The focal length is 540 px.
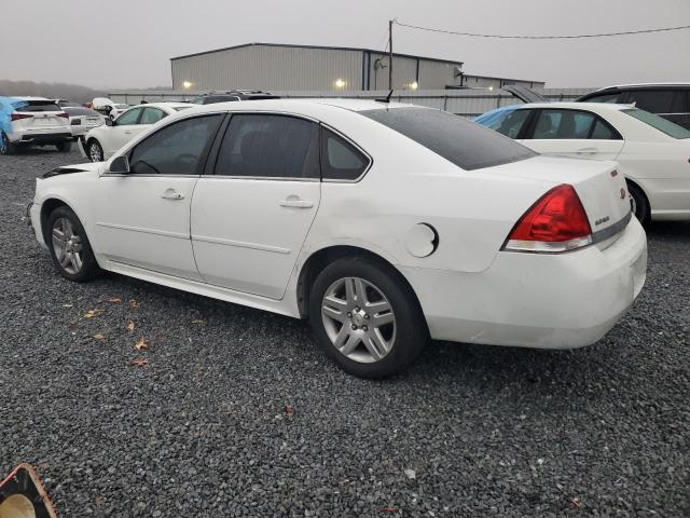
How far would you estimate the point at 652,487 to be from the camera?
7.25 feet

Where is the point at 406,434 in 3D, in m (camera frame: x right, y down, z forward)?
(0.30, 0.85, 2.59)

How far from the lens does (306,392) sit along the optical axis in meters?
2.96

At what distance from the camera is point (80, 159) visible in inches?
607

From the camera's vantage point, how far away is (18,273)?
4980 mm

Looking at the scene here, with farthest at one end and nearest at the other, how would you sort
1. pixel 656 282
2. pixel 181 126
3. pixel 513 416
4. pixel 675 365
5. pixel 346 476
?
pixel 656 282 > pixel 181 126 > pixel 675 365 > pixel 513 416 > pixel 346 476

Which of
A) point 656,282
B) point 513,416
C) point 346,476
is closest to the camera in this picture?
point 346,476

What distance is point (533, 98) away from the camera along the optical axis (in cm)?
847

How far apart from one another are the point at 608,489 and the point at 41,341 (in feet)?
11.2

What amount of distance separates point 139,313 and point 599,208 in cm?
321

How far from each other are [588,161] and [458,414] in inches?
66.4

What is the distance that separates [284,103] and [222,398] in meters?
1.83

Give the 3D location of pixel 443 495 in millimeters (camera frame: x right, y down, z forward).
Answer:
(402, 966, 2184)

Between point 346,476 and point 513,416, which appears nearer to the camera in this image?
point 346,476

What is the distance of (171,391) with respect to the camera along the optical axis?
2.96 meters

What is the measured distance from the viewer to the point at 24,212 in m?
7.87

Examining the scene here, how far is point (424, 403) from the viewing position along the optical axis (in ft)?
9.32

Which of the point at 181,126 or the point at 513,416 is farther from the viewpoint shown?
the point at 181,126

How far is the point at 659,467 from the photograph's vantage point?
232cm

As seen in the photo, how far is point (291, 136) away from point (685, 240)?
17.0 ft

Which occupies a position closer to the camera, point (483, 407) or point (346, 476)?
point (346, 476)

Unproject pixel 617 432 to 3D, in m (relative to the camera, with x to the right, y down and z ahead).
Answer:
(1.31, 0.83, 2.57)

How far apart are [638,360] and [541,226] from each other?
1445mm
